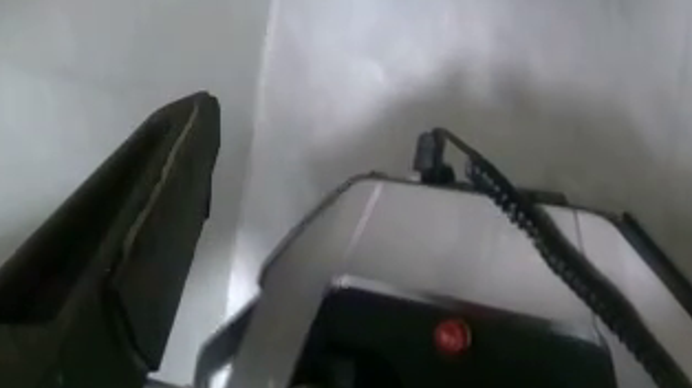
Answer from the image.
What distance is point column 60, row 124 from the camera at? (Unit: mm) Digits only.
831
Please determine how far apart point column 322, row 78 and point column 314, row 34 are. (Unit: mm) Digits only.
63
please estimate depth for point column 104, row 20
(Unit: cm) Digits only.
82.6
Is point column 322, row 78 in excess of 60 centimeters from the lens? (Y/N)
Y
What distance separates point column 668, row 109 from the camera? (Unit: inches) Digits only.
30.4
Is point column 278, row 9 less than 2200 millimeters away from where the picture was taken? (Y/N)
Y
